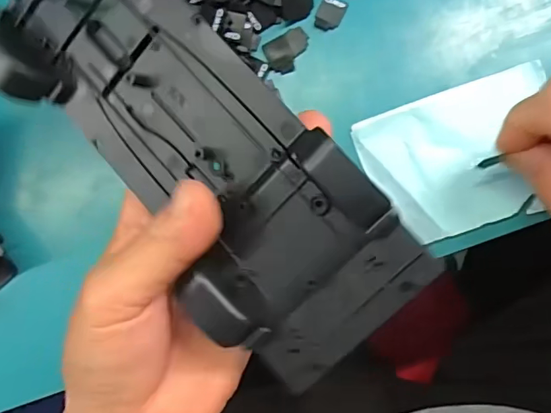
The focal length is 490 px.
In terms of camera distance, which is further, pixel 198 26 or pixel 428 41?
pixel 428 41

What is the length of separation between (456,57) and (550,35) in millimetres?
49

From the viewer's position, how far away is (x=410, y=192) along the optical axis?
0.801 feet

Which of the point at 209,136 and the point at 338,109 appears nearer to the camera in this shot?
the point at 209,136

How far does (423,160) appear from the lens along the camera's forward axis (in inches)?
9.62

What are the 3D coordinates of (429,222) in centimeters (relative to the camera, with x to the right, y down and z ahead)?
(7.6, 0.8, 24.1)

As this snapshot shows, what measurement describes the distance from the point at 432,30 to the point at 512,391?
32.2 centimetres

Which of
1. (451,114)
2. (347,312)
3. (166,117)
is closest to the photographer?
(347,312)

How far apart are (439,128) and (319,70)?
0.069 meters

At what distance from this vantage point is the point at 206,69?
7.26 inches

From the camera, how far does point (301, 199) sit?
0.567 feet

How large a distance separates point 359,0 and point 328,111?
0.202 feet

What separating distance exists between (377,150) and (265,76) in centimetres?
7.0

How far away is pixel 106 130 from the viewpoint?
200 millimetres

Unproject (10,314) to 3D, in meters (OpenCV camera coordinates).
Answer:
(-0.139, 0.056, 0.265)

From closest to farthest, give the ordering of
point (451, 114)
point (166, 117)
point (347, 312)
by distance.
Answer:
point (347, 312)
point (166, 117)
point (451, 114)

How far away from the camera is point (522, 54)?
0.813 feet

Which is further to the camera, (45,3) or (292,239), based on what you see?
(45,3)

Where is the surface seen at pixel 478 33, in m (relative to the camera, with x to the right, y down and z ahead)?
(0.106, -0.090, 0.252)

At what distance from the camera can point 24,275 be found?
26.1 cm

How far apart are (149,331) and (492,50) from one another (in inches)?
8.38

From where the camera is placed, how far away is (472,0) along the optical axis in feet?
0.834

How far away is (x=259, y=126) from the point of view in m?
0.181
